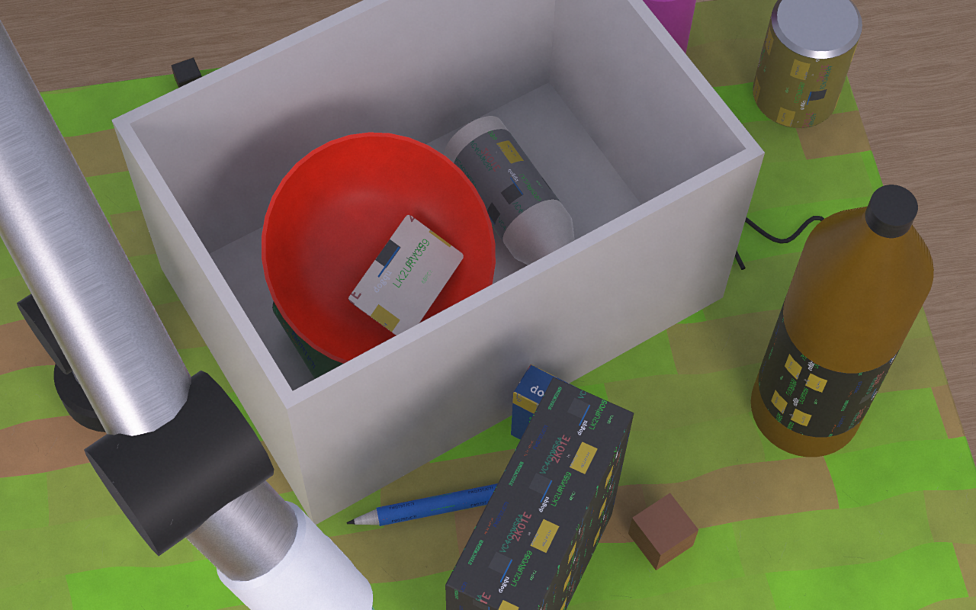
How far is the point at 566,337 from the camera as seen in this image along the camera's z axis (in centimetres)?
126.9

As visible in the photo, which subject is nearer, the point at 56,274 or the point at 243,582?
the point at 56,274

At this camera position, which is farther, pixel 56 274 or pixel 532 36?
pixel 532 36

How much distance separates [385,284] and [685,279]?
0.23m

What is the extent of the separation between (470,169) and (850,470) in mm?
385

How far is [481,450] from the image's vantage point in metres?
1.32

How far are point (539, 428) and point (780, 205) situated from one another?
409mm

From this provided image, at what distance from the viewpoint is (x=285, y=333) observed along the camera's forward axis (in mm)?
1366

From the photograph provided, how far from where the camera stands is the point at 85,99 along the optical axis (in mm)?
1471

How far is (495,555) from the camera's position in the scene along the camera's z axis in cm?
108.1

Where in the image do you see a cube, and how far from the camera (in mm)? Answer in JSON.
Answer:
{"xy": [185, 72], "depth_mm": 1460}

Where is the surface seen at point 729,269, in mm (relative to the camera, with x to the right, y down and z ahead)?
(191, -28, 1344)

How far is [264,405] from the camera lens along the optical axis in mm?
1200

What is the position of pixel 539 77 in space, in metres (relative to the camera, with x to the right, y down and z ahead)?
(0.044, -0.196, 1.465)

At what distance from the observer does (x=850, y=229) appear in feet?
3.61

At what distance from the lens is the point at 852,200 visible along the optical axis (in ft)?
4.70

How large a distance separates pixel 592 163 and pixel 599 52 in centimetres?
12.4

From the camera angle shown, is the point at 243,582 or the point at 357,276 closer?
the point at 243,582
